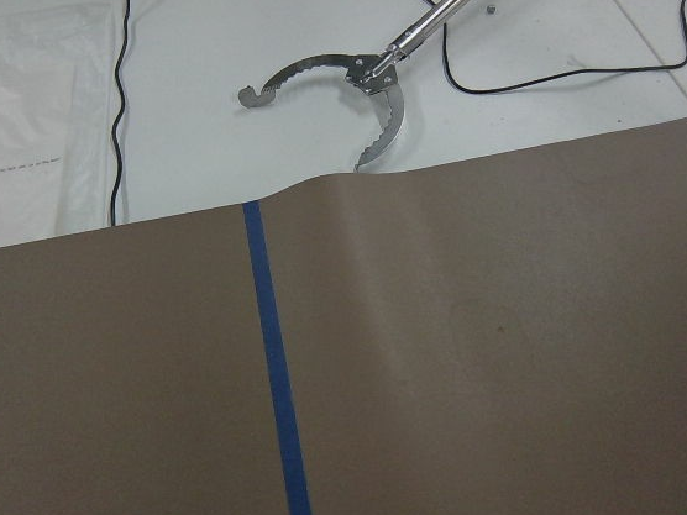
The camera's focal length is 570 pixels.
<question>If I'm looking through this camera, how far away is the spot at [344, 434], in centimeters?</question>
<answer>28.4</answer>
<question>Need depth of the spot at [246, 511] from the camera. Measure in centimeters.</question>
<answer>26.7</answer>
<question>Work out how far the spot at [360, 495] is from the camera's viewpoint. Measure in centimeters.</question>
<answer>26.9</answer>
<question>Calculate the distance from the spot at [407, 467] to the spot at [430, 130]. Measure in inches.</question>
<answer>13.4</answer>
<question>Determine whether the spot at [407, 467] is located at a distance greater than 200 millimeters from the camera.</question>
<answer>Yes</answer>
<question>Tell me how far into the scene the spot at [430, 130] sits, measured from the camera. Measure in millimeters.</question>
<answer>532</answer>
